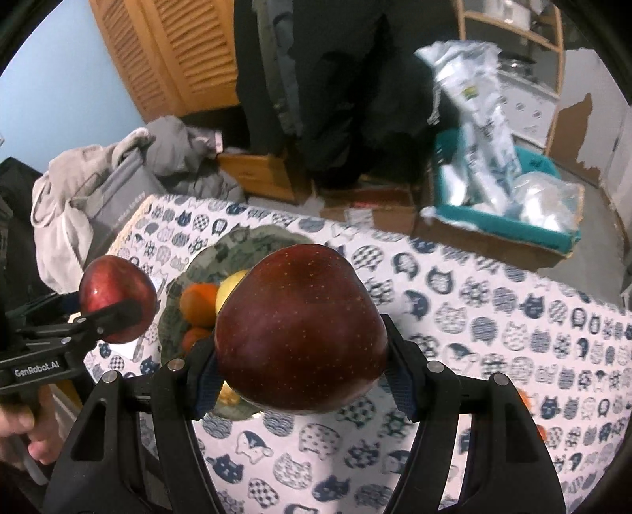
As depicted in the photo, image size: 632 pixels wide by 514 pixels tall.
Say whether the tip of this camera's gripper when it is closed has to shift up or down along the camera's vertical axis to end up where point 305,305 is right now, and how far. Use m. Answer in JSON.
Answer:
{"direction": "up", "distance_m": 0.022}

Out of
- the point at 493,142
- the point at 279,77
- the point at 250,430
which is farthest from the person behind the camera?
the point at 279,77

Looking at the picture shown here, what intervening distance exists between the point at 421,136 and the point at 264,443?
1.948 ft

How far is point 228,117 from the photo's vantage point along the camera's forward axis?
0.88 metres

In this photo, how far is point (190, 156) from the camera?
0.72 m

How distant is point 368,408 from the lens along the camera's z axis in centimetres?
20.0

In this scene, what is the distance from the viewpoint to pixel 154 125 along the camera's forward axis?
2.153 feet

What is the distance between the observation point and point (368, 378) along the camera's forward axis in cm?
7.5

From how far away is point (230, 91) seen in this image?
588mm

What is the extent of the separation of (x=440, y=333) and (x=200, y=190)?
0.86m

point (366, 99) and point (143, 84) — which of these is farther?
point (143, 84)

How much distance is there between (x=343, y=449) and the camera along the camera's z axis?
0.18 m

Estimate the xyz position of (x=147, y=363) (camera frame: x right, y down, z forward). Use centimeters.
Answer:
(-24.7, 16.8, 29.5)

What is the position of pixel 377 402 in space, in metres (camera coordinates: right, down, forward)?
(0.071, 0.145, 0.202)

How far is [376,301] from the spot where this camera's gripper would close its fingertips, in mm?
155

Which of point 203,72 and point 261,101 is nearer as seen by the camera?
point 261,101

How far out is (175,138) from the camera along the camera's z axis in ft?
2.19

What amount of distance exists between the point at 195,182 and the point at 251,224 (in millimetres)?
581

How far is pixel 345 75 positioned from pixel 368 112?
13.7 cm

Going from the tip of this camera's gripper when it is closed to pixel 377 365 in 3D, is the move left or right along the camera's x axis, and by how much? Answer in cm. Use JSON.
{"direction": "right", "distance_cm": 2.4}

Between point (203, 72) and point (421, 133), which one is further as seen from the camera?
point (203, 72)

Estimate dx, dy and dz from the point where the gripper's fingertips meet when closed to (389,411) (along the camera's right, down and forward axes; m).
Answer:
(0.085, 0.122, 0.073)

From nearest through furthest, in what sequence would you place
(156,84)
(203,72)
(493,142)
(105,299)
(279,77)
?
(105,299), (493,142), (279,77), (203,72), (156,84)

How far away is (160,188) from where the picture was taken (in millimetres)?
562

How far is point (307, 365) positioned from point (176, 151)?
0.84 meters

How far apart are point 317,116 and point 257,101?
18.2 cm

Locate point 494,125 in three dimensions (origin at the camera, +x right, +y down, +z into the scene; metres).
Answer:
(0.405, -0.280, 0.348)
